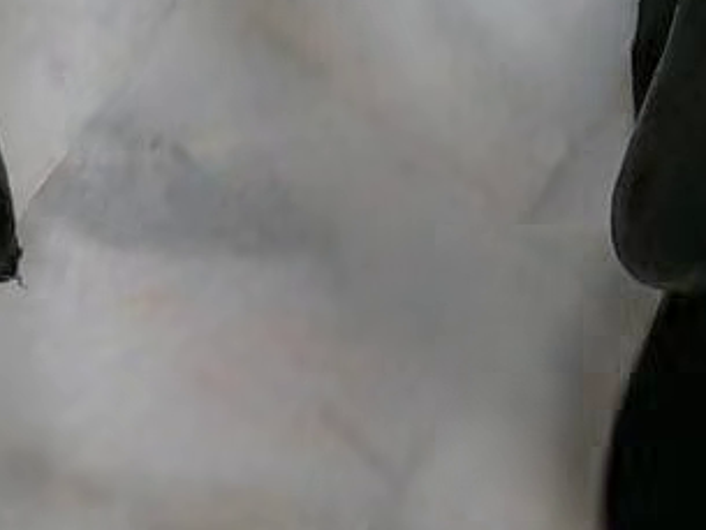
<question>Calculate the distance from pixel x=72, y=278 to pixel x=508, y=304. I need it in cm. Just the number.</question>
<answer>29.1</answer>
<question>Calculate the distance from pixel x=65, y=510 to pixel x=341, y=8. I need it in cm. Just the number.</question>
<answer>37.2</answer>
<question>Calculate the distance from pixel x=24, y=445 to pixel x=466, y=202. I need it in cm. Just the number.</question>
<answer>33.3</answer>
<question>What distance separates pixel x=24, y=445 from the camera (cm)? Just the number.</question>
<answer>58.4</answer>
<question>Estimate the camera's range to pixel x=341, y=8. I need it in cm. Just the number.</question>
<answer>60.4</answer>
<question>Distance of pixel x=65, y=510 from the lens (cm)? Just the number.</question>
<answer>58.9</answer>
